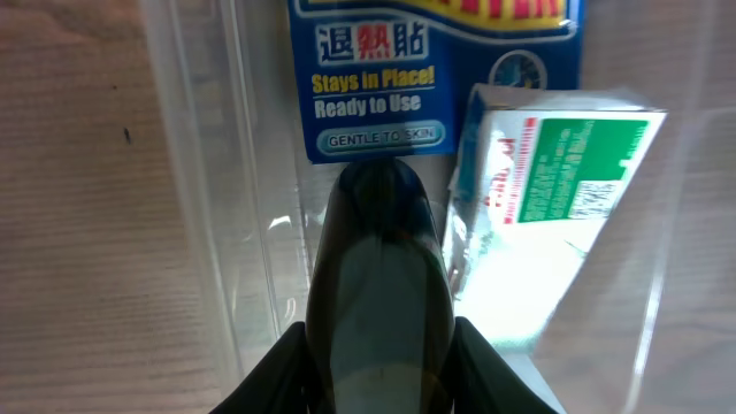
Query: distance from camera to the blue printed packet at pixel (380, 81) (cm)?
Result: About 12.6 cm.
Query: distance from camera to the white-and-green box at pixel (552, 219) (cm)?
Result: About 12.2 cm.
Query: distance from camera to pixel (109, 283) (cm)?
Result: About 17.0 cm.
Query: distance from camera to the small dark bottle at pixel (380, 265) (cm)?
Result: About 7.4 cm.
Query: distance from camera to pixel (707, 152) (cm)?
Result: About 18.0 cm.
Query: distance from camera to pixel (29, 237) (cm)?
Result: About 16.1 cm.
